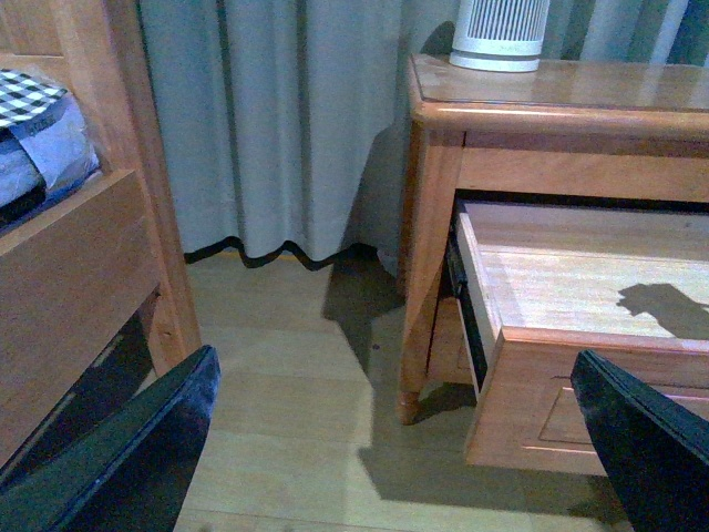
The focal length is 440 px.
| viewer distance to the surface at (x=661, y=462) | 3 inches |
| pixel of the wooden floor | (x=288, y=384) |
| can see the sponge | false |
